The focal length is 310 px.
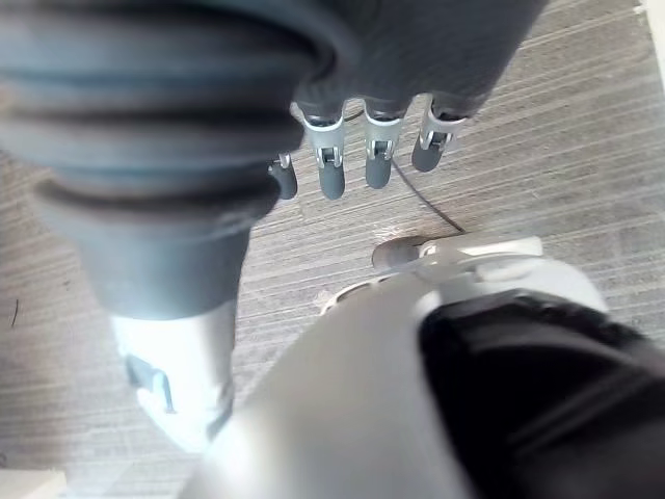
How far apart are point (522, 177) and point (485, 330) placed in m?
0.589

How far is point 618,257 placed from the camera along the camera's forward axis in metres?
0.552

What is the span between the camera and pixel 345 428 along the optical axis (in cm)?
8.0

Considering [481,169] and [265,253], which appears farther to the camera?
[265,253]

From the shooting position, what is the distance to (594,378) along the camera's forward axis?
86 mm

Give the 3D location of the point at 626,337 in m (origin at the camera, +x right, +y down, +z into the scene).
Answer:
(0.105, 0.026, 0.108)

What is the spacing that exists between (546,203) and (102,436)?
4.076 feet

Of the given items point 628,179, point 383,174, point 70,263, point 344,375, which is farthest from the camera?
point 70,263

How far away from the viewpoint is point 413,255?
594 mm

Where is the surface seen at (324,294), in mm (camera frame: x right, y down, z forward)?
(4, 73, 688)

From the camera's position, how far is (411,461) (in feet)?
0.243

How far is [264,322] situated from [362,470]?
0.683 meters

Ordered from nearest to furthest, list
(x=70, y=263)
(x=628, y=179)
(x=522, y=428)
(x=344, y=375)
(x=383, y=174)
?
(x=522, y=428), (x=344, y=375), (x=383, y=174), (x=628, y=179), (x=70, y=263)

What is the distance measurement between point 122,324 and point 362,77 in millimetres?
68

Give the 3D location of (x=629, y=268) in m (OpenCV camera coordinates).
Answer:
(0.541, 0.013, 0.549)

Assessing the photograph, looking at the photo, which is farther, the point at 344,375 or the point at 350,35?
the point at 344,375

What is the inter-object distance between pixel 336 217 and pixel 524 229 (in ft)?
1.175

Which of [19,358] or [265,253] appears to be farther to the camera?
[19,358]

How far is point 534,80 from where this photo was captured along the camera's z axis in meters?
0.565

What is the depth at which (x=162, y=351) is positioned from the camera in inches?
2.60

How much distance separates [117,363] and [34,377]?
34.2 cm

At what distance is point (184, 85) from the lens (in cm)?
3.9

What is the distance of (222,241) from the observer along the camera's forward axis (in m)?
0.055
